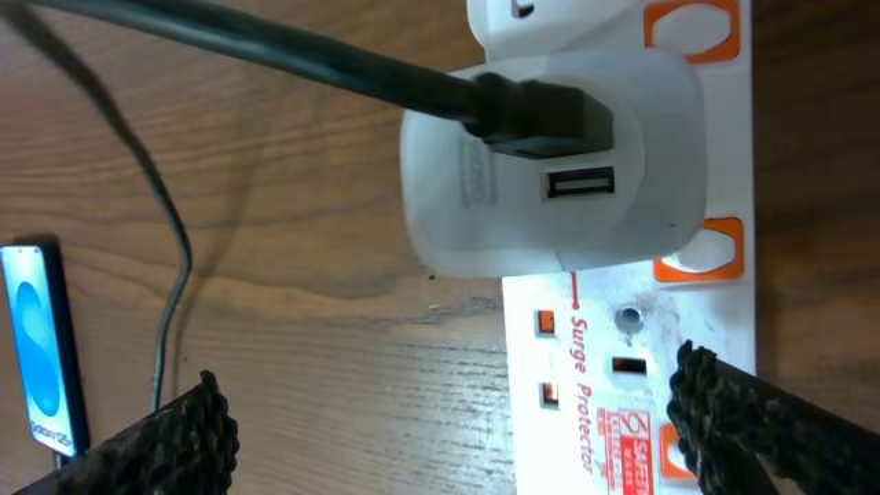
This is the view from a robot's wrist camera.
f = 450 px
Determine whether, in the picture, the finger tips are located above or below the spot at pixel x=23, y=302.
Below
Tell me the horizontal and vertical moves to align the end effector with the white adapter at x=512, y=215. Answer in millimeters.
16 to the right; 37 up
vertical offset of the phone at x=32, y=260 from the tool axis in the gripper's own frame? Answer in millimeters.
68 down
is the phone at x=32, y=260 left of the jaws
Yes
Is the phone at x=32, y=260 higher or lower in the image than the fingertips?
Higher
